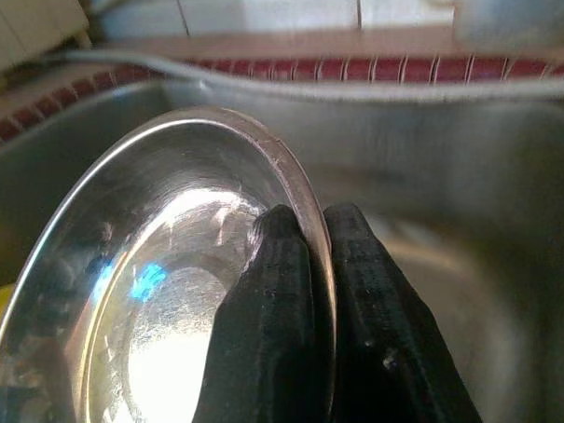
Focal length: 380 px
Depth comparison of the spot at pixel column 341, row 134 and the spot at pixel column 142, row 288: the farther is the spot at pixel column 341, row 134.
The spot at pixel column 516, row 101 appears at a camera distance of 19 cm.
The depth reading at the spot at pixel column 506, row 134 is 20 cm.
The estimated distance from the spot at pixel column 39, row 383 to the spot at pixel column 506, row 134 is 25 cm.
